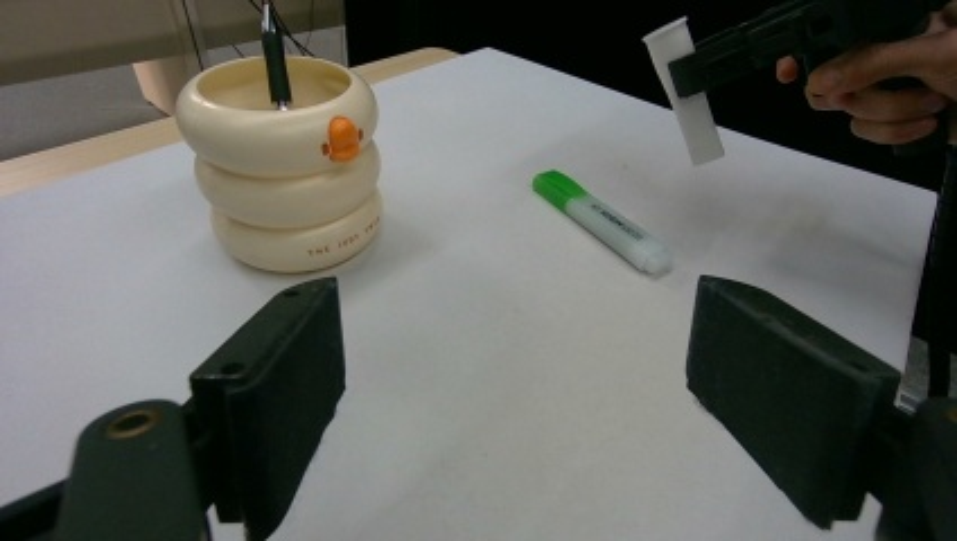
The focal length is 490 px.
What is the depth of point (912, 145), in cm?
28.2
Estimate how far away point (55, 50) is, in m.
1.272
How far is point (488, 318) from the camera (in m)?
0.278
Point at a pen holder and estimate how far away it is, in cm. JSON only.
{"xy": [287, 163], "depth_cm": 23.9}
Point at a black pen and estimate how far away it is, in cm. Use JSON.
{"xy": [281, 95], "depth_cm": 27.6}
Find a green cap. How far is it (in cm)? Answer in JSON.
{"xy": [554, 185], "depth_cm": 36.8}
